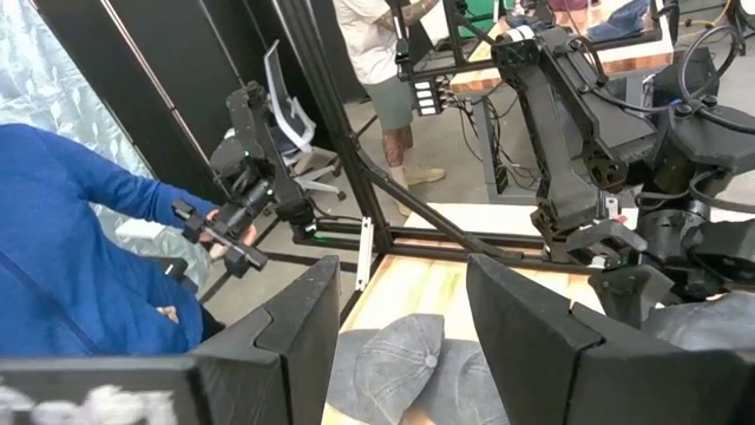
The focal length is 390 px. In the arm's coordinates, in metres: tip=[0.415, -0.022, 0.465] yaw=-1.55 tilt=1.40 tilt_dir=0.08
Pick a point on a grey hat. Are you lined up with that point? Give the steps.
Grey hat: at (709, 325)
Spot straight below the gripper: below the picture
Offset right in the picture ≈ 0.188 m
Offset up in the picture ≈ 0.126 m
Picture right, in the arm's axes = (cos(yaw), sin(yaw)) = (cos(-1.55), sin(-1.55)) = (0.021, -1.000)
Picture up, in the arm's axes = (-sin(yaw), cos(yaw)) = (1.000, 0.021)
Move = offset right · picture right + offset up · picture up = 0.188 · (0.021, -1.000) + 0.126 · (1.000, 0.021) = (0.130, -0.185) m
Target = tip + move = (0.415, -0.022) + (0.130, -0.185) = (0.545, -0.207) m
Length of the move = √(0.130² + (-0.185)²) = 0.226 m
Lined up (within 0.02 m)? 0.226 ≥ 0.02, so no
